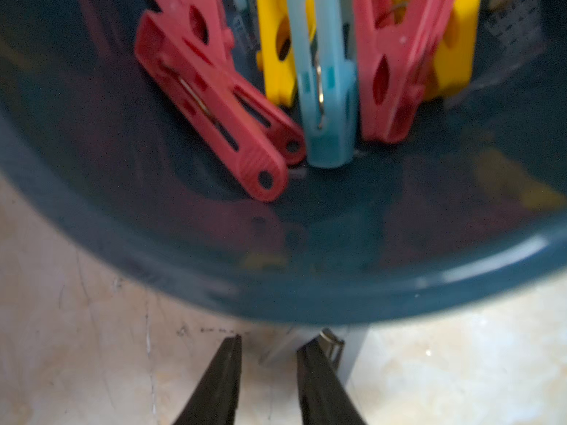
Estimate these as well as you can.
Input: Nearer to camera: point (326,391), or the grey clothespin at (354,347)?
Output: point (326,391)
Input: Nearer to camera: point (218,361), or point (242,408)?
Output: point (218,361)
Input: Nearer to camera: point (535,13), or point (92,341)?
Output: point (535,13)
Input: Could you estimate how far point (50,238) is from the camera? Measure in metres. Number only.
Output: 0.099
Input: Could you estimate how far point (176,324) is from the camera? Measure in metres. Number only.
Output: 0.100
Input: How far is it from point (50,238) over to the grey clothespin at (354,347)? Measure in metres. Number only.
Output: 0.134
